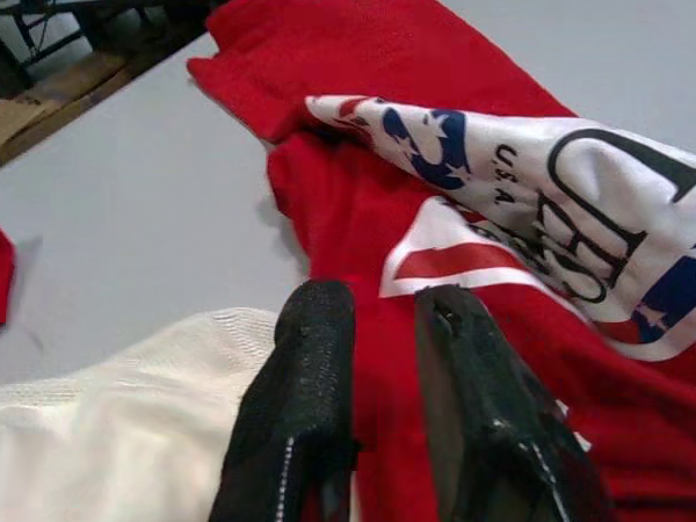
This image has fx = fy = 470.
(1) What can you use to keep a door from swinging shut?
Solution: A doorstop
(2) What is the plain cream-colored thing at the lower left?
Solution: It is a piece of fabric.
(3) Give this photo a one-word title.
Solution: Laundry
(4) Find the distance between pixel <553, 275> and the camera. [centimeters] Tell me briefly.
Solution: Around 15.5 cm.
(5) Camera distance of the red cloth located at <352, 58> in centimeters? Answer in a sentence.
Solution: It's 36.2 cm away.
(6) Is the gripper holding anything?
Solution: No, its black fingers are apart with nothing clearly gripped between them.
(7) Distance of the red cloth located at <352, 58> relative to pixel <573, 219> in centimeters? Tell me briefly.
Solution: Close to 27.3 cm.
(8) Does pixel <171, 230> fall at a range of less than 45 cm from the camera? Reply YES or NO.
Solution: YES.
